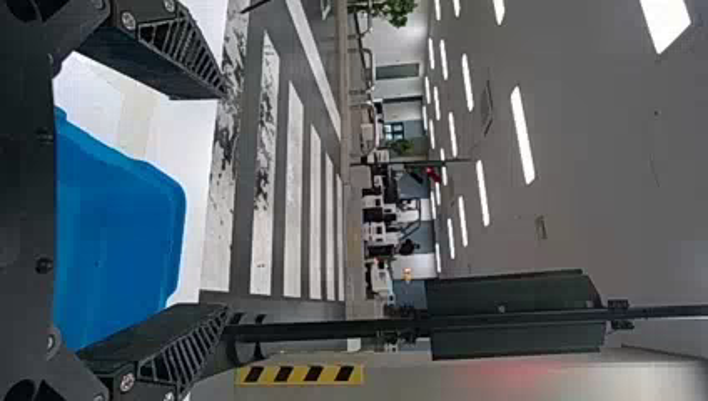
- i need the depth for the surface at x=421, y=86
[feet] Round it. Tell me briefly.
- Roughly 25 feet.
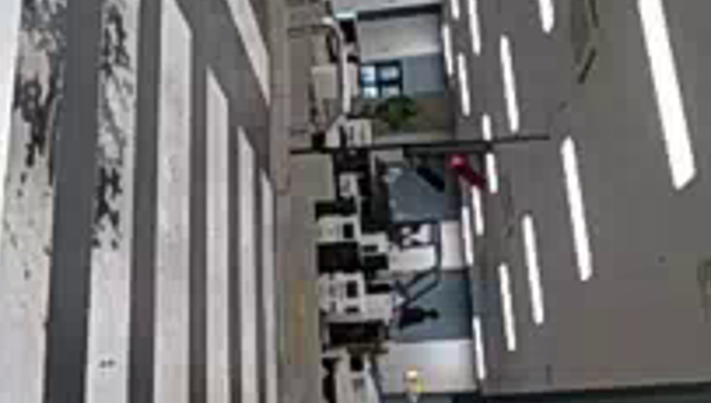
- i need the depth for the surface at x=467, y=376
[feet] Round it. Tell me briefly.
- Roughly 24 feet.
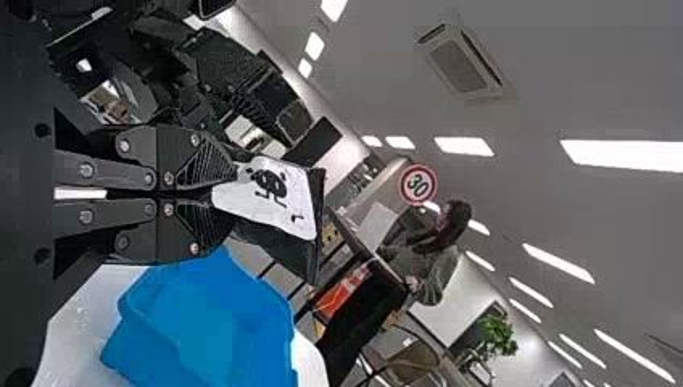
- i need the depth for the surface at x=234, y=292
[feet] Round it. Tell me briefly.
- Roughly 2 feet.
